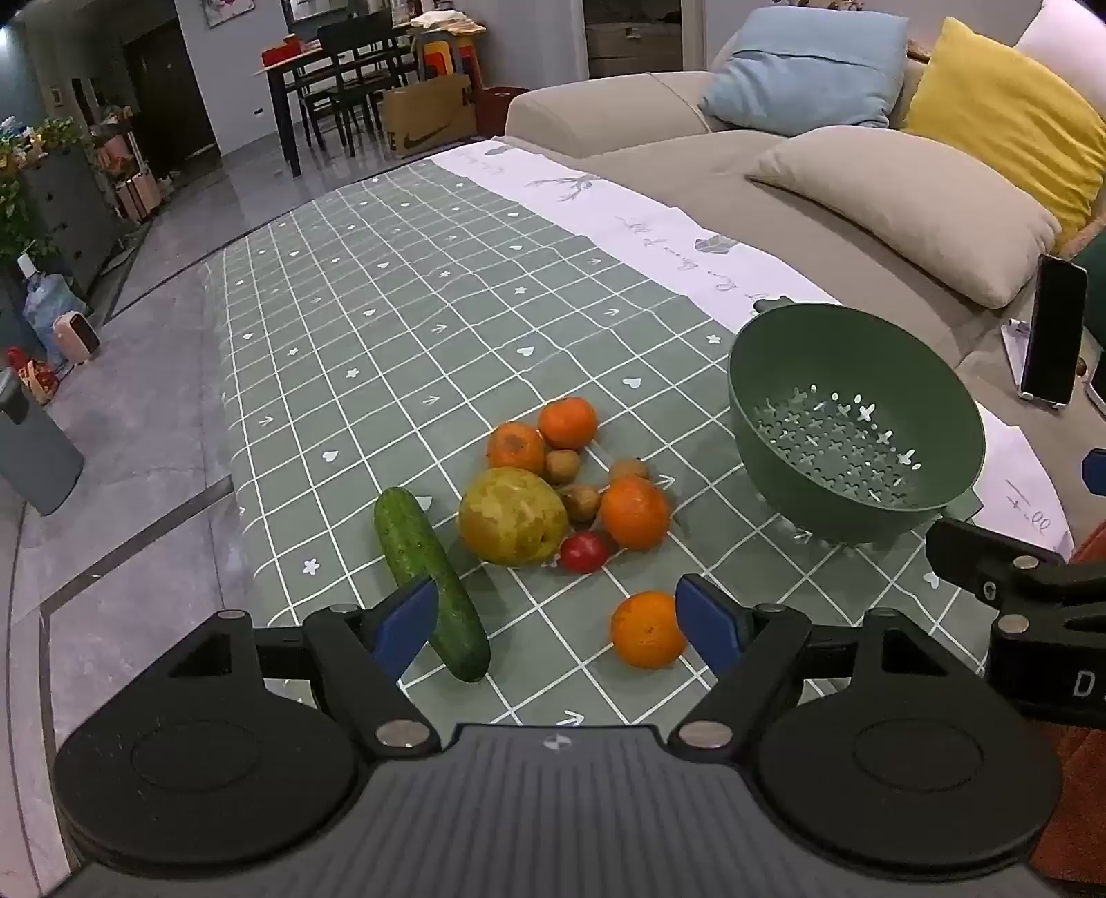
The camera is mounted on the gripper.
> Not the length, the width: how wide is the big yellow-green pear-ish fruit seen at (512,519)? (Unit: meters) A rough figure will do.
Around 0.07 meters across.
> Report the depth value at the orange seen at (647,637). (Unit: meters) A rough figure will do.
That's 0.26 meters.
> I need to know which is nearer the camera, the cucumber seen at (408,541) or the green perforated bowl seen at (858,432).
The cucumber.
